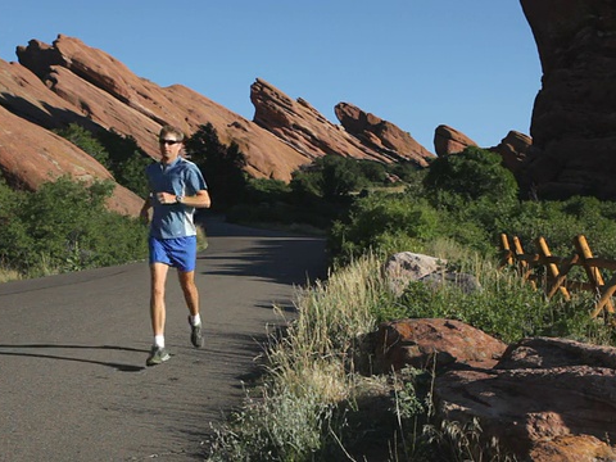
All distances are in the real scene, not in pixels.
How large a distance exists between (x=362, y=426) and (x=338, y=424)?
0.51 feet

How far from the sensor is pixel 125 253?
871 inches

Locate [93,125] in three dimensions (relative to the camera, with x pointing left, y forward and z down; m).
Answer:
(18.16, 65.72, -8.94)

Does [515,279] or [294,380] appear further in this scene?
[515,279]

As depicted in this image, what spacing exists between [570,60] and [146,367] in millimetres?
54337

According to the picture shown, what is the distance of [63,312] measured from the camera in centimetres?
1099

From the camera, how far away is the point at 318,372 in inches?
229

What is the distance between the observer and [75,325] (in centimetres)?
989

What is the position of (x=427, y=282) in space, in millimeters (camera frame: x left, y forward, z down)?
(-1492, 9669, 647)

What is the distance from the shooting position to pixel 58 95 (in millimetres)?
77791

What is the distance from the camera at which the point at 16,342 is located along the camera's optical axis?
8.62 m

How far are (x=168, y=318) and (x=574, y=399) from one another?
304 inches

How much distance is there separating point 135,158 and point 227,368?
1921 inches

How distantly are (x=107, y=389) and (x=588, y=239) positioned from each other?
61.9 ft

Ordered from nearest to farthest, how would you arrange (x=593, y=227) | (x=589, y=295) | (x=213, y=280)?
(x=589, y=295), (x=213, y=280), (x=593, y=227)

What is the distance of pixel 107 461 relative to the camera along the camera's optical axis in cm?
471

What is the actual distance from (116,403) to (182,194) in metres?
2.37

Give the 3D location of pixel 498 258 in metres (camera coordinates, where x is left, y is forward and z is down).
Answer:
(-4.27, 17.43, 0.62)

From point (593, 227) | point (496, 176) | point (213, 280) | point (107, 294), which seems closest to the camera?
point (107, 294)

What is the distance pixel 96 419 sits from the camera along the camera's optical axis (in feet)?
18.5

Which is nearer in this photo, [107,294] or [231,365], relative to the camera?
[231,365]

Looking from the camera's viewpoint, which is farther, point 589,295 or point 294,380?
point 589,295

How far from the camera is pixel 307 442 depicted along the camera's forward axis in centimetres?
453
